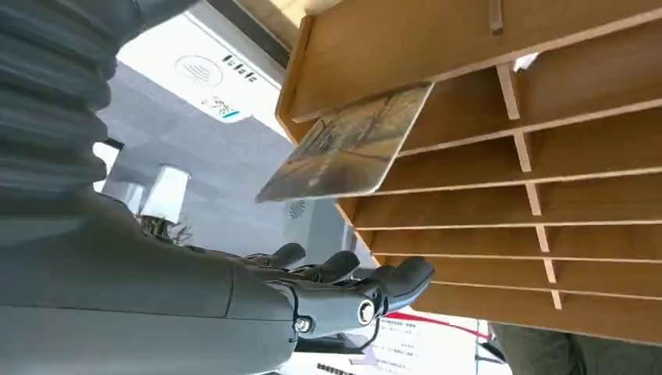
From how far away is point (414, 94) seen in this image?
12.5 cm

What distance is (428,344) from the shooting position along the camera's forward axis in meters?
4.70

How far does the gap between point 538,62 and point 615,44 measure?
2.2cm

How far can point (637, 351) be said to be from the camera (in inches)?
21.01

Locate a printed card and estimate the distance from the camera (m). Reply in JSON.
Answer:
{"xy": [352, 148], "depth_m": 0.116}

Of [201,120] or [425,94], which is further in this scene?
[201,120]

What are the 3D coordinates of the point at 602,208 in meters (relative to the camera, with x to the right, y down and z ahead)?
(0.110, 0.008, 0.136)

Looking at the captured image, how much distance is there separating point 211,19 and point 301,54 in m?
0.05

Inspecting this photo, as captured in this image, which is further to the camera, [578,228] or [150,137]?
[150,137]

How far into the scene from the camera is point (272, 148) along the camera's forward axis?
2163 millimetres

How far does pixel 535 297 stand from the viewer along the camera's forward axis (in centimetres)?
20.0

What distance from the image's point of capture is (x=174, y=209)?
2823 mm

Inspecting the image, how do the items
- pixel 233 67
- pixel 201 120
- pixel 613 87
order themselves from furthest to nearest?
pixel 201 120 > pixel 233 67 > pixel 613 87

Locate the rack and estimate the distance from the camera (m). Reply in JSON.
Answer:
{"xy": [500, 132], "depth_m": 0.126}

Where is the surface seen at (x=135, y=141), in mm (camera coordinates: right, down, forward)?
(-1446, -354, 2471)

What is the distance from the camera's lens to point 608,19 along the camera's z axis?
93mm

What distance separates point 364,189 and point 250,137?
2068 mm

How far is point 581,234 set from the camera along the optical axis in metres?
0.16

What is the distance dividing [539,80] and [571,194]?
0.06 meters
